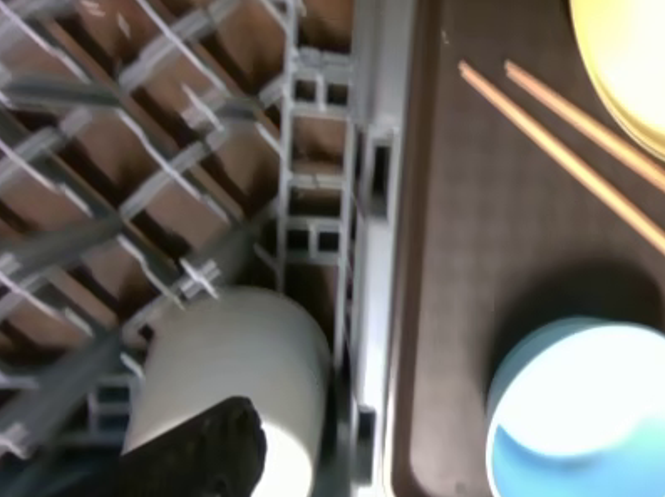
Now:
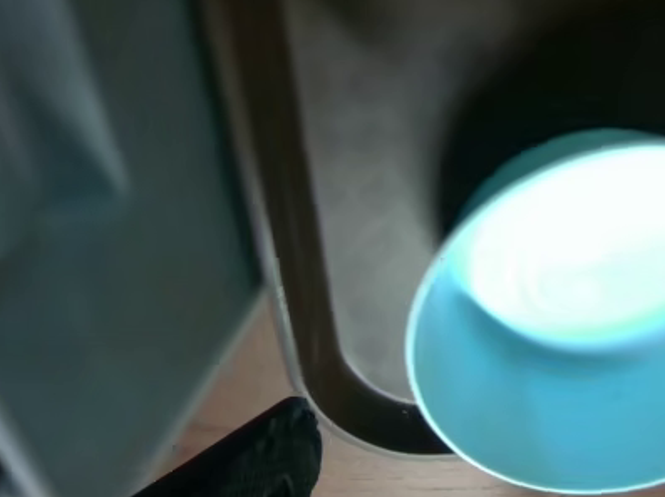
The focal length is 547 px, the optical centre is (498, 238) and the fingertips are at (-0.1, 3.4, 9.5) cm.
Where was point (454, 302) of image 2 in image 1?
[497, 430]
